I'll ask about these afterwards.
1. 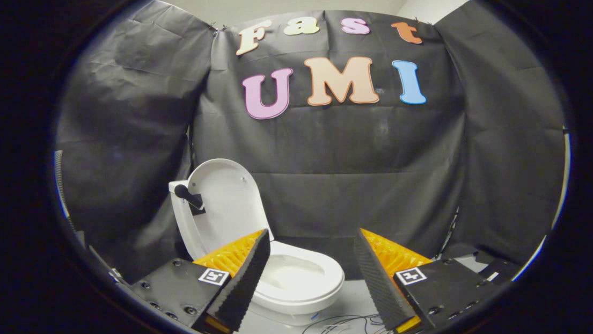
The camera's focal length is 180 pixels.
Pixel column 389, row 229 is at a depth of 744 mm.
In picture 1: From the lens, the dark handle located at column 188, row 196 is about 466 mm away.
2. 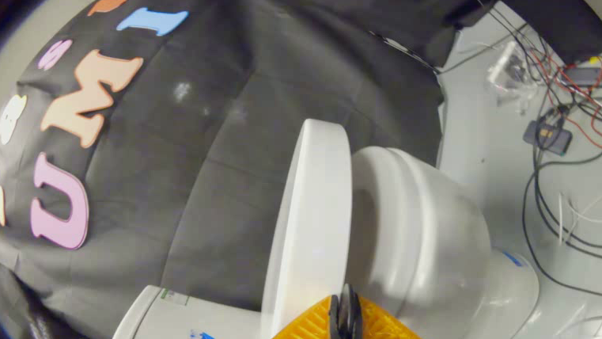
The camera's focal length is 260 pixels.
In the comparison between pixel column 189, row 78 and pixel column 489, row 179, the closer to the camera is pixel column 489, row 179.
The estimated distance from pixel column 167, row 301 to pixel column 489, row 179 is 721 mm.
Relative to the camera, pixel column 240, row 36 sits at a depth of 714 mm.
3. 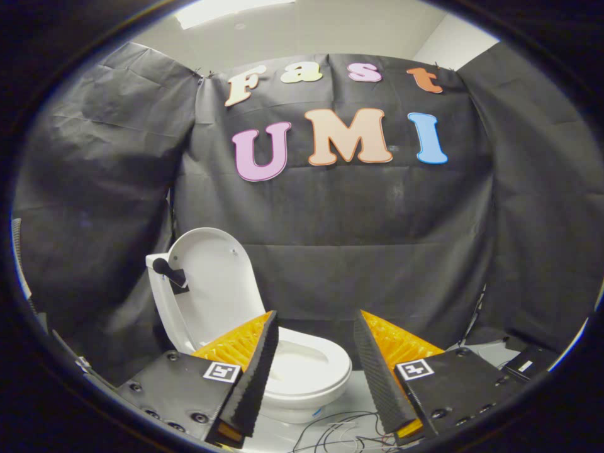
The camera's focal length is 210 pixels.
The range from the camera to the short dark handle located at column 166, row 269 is 440 mm.
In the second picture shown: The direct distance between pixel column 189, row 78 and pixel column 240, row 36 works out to 225 mm.
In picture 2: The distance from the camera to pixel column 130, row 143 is 605 mm.
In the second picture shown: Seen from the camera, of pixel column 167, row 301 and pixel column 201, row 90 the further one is pixel column 201, row 90.
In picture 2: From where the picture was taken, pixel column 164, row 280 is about 582 mm away.
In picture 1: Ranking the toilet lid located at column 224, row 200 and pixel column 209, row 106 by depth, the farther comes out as pixel column 209, row 106.
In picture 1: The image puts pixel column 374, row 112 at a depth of 701 mm.
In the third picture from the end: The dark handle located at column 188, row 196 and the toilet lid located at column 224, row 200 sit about 169 mm from each other.
